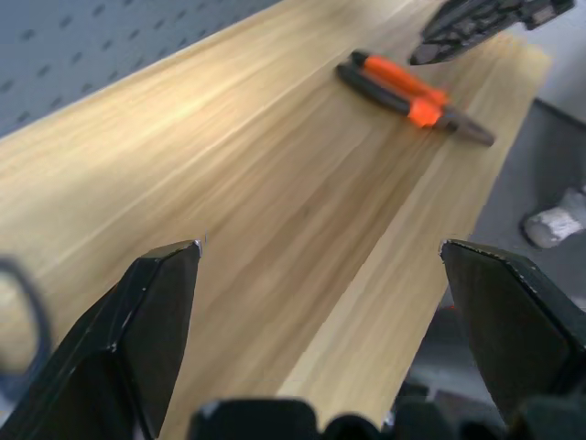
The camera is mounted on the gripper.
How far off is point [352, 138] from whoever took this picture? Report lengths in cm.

It's 30.1 centimetres away.

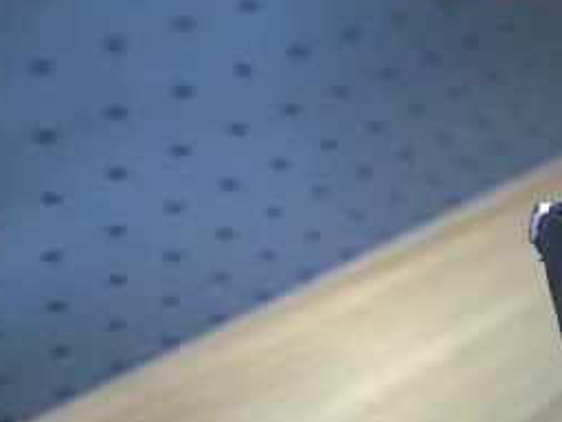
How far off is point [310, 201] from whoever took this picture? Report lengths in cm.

It's 35.8 centimetres away.

